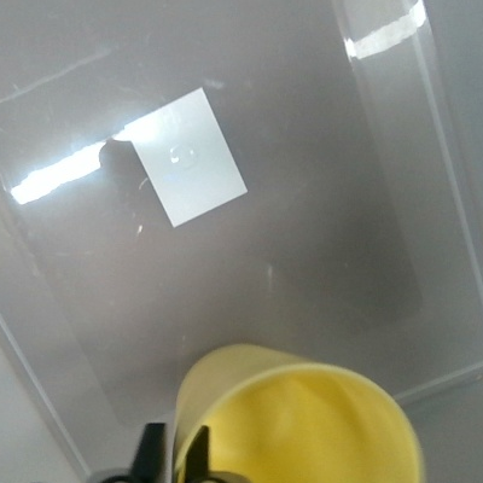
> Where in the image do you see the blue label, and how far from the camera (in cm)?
Not in the image.
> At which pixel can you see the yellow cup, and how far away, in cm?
(304, 438), 20.2 cm
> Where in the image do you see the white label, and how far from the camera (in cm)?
(191, 158), 19.4 cm
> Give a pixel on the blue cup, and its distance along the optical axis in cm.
No blue cup in view.
